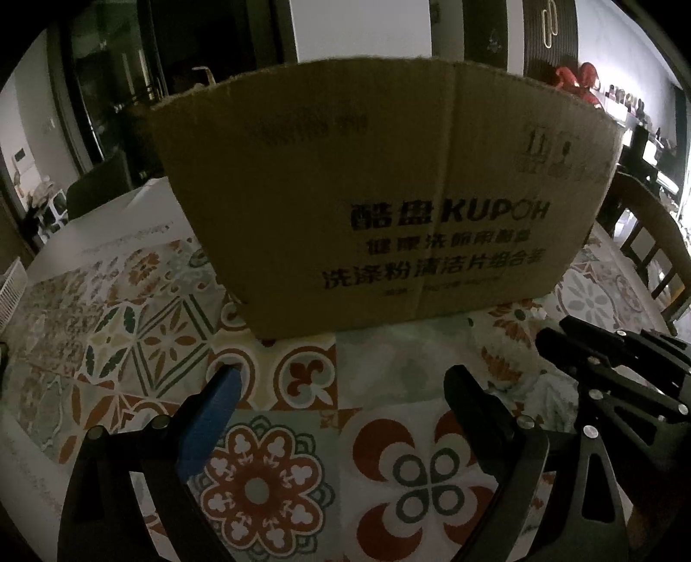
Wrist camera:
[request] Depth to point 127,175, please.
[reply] ~470 mm
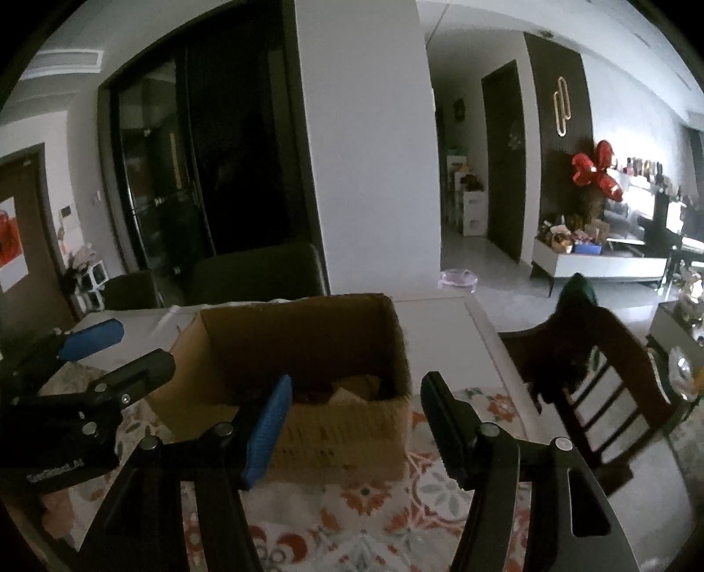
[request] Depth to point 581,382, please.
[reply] ~389 mm
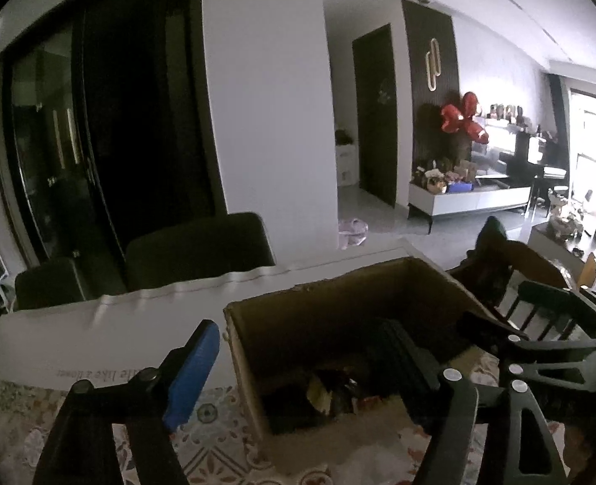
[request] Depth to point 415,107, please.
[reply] ~1972 mm
